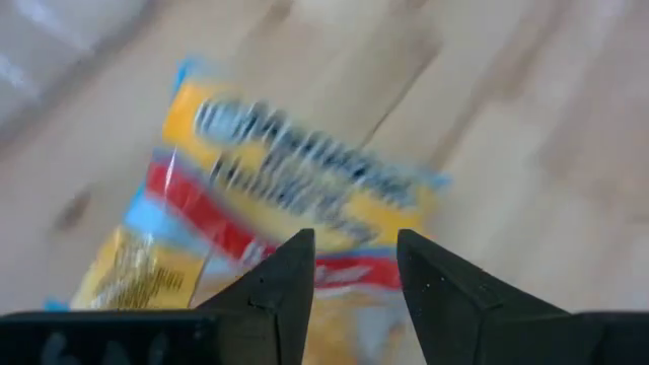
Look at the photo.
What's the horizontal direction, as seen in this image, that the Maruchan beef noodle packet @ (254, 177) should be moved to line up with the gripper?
Right

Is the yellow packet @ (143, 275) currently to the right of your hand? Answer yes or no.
No

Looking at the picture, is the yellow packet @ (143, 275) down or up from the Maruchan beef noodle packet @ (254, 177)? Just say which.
Down

